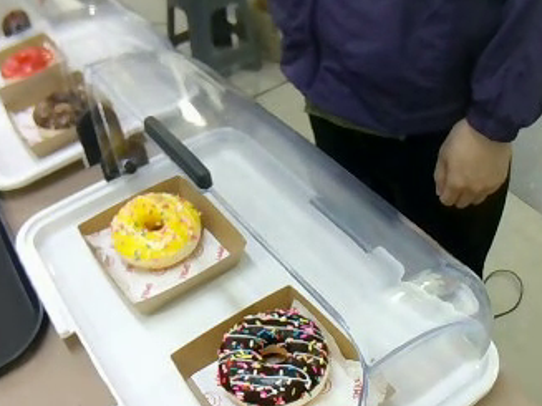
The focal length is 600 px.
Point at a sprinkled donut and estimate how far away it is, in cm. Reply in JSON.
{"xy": [274, 363], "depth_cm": 48.2}
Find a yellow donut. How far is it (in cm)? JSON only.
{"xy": [156, 227], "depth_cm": 61.2}
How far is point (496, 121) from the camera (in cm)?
60.6
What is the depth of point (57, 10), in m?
0.657
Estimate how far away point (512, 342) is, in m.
1.606
